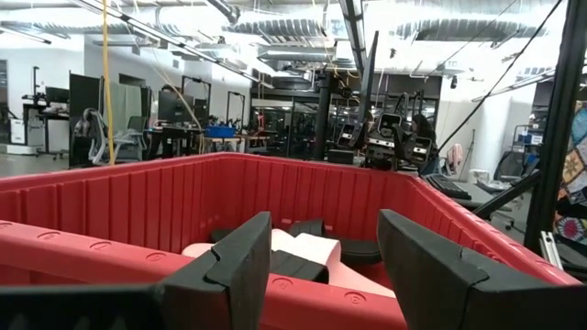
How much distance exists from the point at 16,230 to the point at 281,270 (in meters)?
0.258

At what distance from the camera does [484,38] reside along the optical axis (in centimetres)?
380.7

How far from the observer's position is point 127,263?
0.538 feet

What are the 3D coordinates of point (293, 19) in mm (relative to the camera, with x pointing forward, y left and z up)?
(4410, 28, 2212)

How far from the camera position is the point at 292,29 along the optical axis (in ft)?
14.837

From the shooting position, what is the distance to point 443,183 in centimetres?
127.3

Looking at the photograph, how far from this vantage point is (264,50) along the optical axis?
5.602 m

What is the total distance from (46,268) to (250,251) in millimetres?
171

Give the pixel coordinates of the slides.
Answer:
(307, 252)

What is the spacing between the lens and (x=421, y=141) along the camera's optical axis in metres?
0.597

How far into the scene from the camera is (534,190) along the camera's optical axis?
0.670m

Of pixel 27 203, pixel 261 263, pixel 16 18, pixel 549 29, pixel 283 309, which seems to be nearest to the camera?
pixel 261 263

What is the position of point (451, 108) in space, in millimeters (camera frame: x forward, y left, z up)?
(5459, -2884, 1096)

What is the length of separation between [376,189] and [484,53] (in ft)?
16.864

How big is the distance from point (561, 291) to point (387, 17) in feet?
14.837

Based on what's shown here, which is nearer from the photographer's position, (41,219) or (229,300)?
(229,300)

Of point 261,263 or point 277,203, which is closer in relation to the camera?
point 261,263

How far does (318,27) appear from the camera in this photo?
443.2 centimetres
